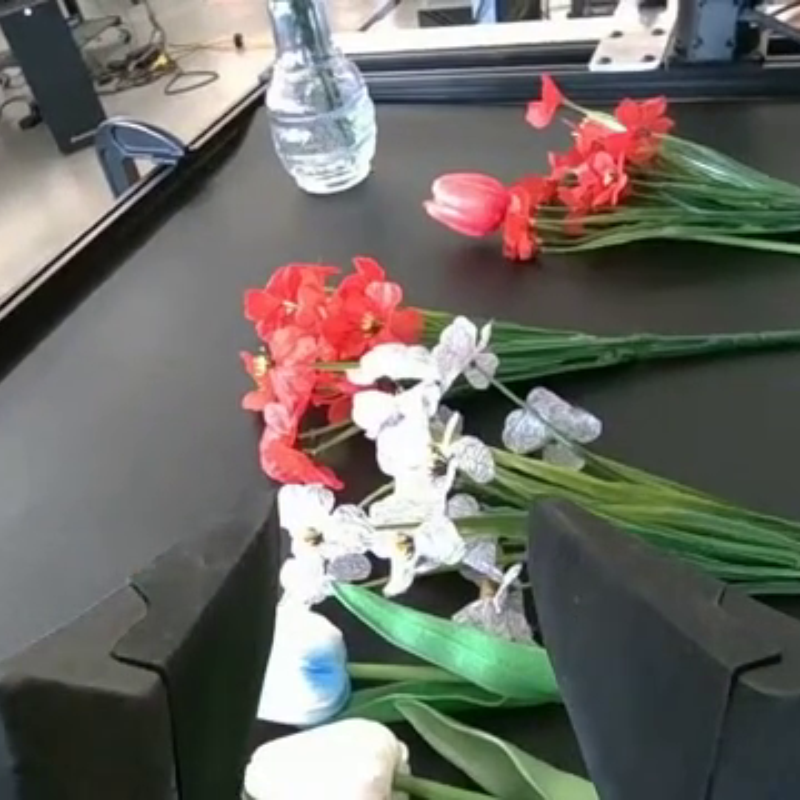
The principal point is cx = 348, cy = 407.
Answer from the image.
What is the position of the red flower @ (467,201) relative to the gripper's fingertip point, as x, y, z in centimetres with camera axes x right, y down, z forward? [5.8, -13.5, 29.7]
